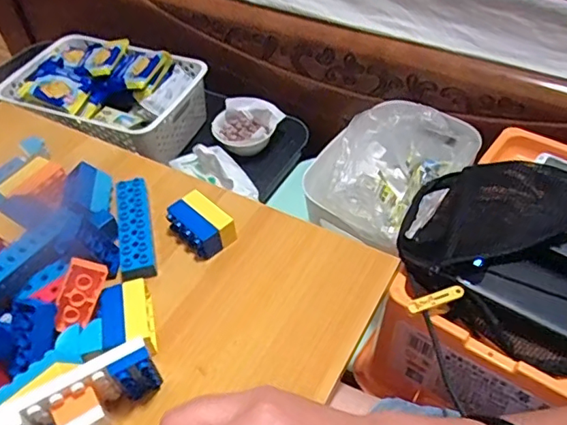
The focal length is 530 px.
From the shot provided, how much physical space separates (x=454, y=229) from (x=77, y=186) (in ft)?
1.342

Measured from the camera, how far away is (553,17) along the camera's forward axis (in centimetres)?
76.1

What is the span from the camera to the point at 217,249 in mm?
558

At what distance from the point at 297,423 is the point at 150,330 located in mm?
263

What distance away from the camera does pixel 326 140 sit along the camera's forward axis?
1.026 meters

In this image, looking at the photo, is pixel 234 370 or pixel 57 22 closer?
pixel 234 370

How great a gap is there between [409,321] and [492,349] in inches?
3.23

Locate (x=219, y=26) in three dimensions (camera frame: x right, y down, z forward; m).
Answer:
(-0.116, -0.336, 0.970)

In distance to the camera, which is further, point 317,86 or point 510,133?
point 317,86

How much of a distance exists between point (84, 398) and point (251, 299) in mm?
176

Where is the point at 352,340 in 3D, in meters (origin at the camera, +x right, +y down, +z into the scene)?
(0.066, 0.122, 0.505)

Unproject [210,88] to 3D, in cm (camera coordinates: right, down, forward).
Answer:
(-14.4, -24.5, 106.3)

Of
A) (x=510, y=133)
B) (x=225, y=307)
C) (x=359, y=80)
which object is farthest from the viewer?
(x=359, y=80)

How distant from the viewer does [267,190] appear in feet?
3.324

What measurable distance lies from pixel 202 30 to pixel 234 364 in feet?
2.300

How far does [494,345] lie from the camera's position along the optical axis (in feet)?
1.704

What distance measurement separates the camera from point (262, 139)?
0.927 meters

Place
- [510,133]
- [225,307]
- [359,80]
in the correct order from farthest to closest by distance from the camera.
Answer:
[359,80]
[510,133]
[225,307]

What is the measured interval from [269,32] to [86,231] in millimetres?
551

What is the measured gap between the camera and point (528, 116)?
79.9 centimetres

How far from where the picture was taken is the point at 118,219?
1.889ft

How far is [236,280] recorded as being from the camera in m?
0.544

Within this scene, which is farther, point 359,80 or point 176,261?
point 359,80
